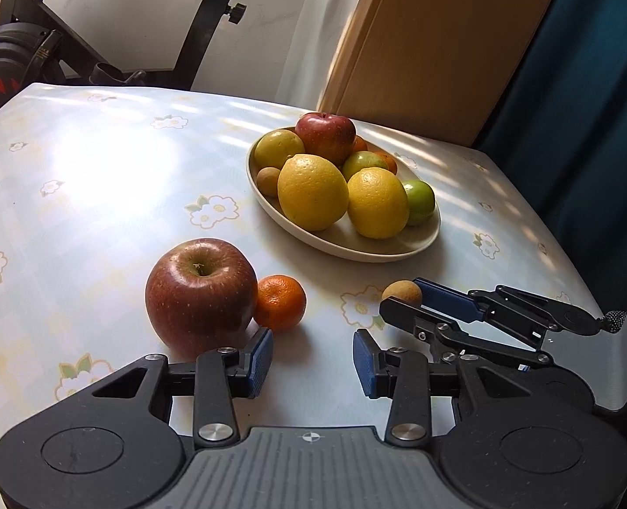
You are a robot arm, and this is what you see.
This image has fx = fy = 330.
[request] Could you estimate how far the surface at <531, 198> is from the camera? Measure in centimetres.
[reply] 55.9 centimetres
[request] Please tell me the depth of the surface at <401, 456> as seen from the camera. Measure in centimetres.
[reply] 5.3 centimetres
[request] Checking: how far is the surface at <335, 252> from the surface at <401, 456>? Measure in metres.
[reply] 0.202 metres
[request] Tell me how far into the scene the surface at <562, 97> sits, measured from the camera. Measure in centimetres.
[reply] 44.1 centimetres
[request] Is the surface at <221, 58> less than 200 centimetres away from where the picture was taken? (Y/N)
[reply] Y
